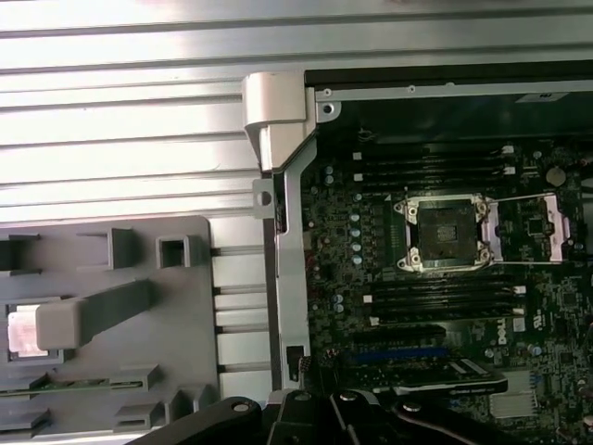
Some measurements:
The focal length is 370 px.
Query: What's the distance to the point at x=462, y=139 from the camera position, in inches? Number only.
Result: 14.1
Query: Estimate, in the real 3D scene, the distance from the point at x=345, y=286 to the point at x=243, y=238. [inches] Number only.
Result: 4.5
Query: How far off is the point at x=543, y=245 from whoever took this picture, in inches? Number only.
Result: 14.3
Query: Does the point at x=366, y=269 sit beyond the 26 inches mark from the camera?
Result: no
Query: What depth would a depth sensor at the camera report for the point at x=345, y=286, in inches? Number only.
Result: 14.1
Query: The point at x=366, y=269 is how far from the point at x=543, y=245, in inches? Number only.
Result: 7.1
